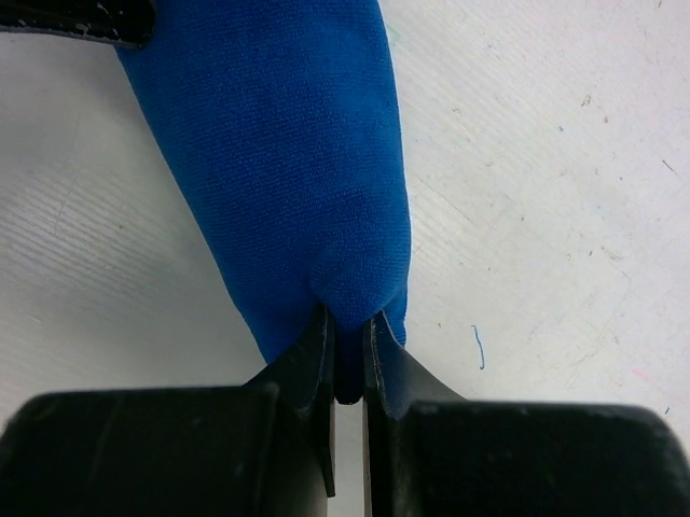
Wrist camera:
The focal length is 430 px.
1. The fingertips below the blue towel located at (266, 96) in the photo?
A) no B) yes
B
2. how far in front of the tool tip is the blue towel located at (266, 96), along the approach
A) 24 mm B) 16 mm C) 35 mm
C
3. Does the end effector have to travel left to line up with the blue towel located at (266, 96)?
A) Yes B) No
A
